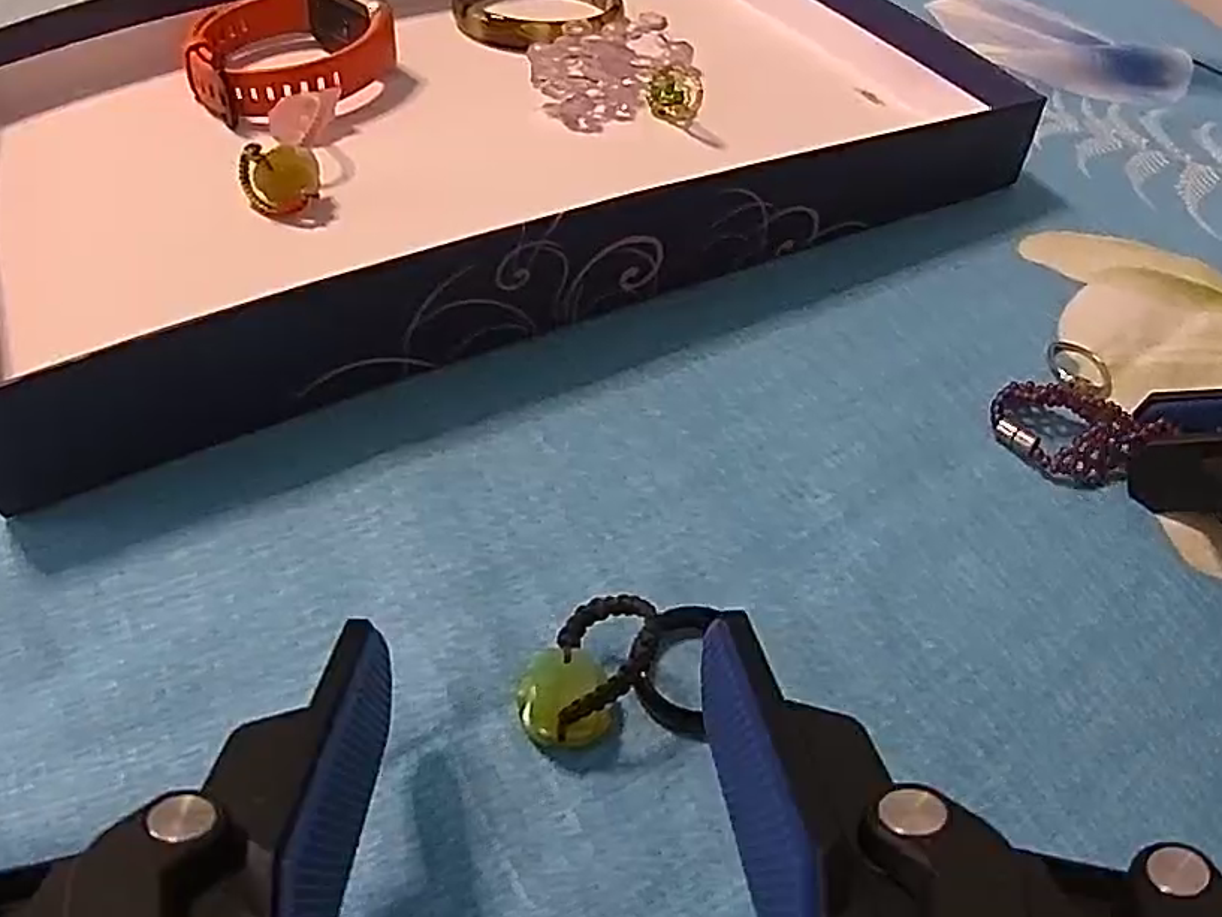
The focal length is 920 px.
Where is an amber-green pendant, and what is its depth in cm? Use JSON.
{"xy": [552, 681], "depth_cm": 13.8}
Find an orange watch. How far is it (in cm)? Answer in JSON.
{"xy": [337, 18], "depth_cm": 27.6}
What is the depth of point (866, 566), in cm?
16.3
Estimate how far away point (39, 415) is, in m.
0.15
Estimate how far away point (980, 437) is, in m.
0.19
